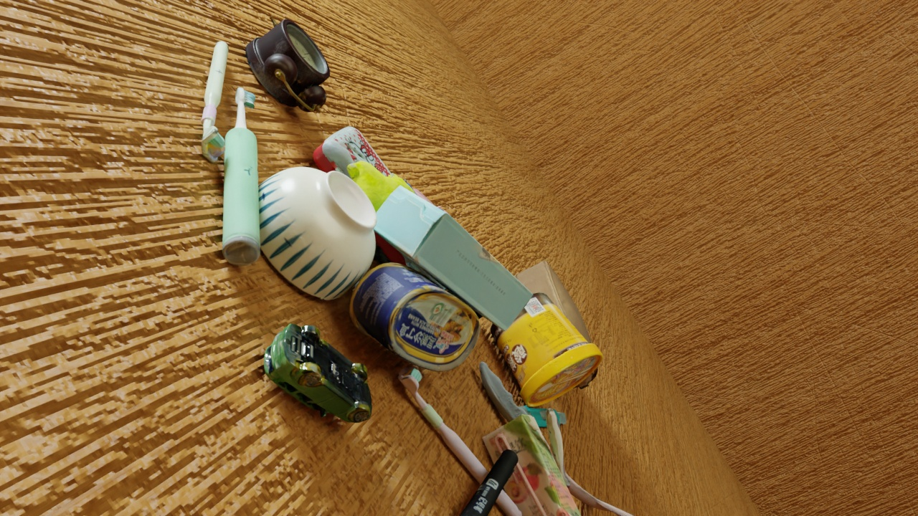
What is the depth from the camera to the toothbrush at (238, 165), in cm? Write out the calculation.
Edges: (240, 87), (240, 264)
Physical size across the view ~ 14.5 cm
Size in the image = 264 - 87 = 177 px
Focal length ~ 660 px
Depth = focal length * physical size / size in the image = 660 * 14.5 / 177 = 54.1 cm
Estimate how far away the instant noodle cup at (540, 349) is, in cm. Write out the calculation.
Edges: (534, 295), (579, 387)
Physical size across the view ~ 13.7 cm
Size in the image = sqrt((579 - 534)**2 + (387 - 295)**2) = 102 px
Depth = focal length * physical size / size in the image = 660 * 13.7 / 102 = 88.6 cm
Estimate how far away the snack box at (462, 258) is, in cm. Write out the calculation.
Edges: (385, 199), (517, 317)
Physical size across the view ~ 17.0 cm
Size in the image = sqrt((517 - 385)**2 + (317 - 199)**2) = 177 px
Depth = focal length * physical size / size in the image = 660 * 17.0 / 177 = 63.4 cm
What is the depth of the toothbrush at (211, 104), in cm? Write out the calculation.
Edges: (216, 42), (212, 162)
Physical size across the view ~ 10.5 cm
Size in the image = sqrt((216 - 212)**2 + (162 - 42)**2) = 120 px
Depth = focal length * physical size / size in the image = 660 * 10.5 / 120 = 57.8 cm
